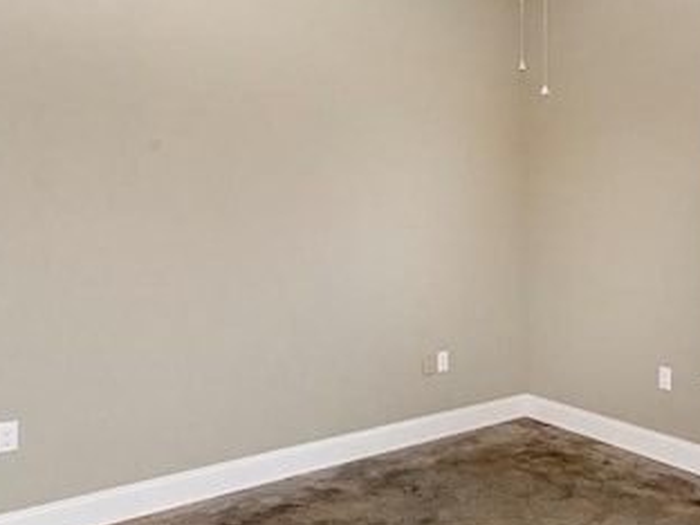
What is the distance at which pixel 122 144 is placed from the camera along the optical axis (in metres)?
3.47

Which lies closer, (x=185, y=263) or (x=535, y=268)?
(x=185, y=263)

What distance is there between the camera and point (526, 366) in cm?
480

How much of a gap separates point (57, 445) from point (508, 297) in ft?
8.60

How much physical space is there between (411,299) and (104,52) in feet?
6.75

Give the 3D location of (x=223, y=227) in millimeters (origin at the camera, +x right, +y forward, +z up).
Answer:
(-591, 3735, 177)

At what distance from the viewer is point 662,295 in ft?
12.5

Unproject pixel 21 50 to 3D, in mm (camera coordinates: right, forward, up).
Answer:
(-1319, 3242, 880)

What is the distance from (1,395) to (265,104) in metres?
1.72

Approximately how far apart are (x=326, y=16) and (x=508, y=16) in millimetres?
1347

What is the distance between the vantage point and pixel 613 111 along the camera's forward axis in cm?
402

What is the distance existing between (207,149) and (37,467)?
60.2 inches

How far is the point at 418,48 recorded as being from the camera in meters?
4.28

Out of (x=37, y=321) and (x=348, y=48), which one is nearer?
(x=37, y=321)

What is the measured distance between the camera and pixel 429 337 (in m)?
4.42

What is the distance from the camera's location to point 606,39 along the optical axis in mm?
4032

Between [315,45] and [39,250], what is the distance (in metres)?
1.66

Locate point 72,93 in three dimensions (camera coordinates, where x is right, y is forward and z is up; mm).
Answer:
(-1156, 3352, 733)

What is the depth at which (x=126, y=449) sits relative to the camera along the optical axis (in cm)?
358

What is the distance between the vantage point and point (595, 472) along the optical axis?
3.74 metres
